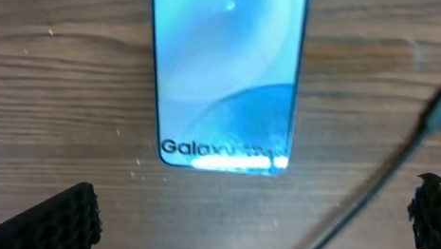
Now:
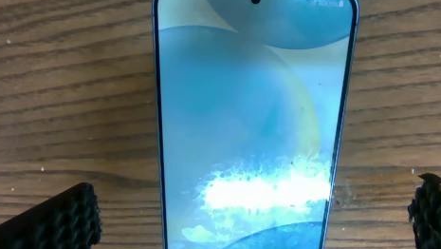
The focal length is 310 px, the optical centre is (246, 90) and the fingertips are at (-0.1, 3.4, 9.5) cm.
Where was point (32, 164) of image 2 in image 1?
[42, 27]
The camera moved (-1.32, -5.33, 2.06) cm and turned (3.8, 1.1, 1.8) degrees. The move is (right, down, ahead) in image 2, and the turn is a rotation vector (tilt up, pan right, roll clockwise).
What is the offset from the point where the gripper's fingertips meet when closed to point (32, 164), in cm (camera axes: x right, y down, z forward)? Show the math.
Same point in image 1: (42, 27)
Lens distortion: small
Without the rotation = (42, 27) rotated by (-3.8, -1.1, -1.8) degrees = (34, 54)
Shift in y = 54 - 164 = -110 px
Pixels from centre = 54 - 90 = -36 px
Depth = (focal length * move down - pixels from centre * move ahead) / shift = (310 * (-5.33) - (-36) * 2.06) / (-110) = (-1652.3 - (-74.16)) / (-110) = -1578.14 / (-110) = 14.3 cm
Right of the camera: about -10.0 cm
Down from the camera: about 3.5 cm
Offset = (right, down, depth) - fingertips = (-10.0, 3.5, 14.3) - (-0.1, 3.4, 9.5) = (-9.9, 0.1, 4.8) cm
Is that point where the fingertips would close? no
